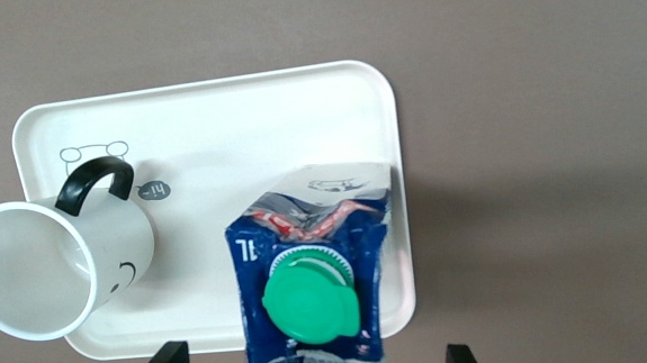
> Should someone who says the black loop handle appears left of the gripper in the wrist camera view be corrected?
no
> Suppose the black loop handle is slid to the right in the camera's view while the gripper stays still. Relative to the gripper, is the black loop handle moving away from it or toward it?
toward it
